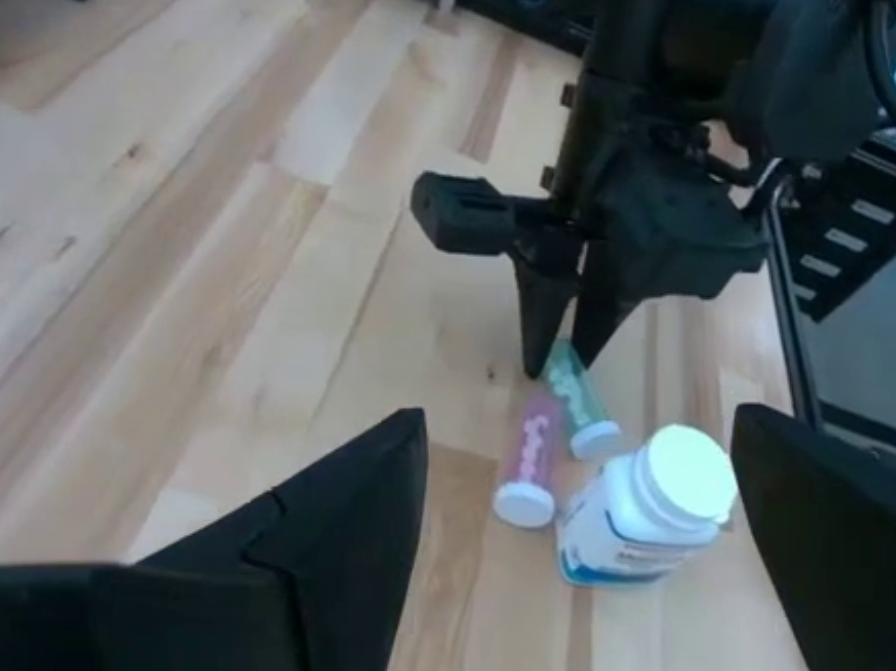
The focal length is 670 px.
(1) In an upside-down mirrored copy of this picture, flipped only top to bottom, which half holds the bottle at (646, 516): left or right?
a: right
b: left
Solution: a: right
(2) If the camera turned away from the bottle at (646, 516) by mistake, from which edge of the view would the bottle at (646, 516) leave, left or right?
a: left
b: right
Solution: b: right
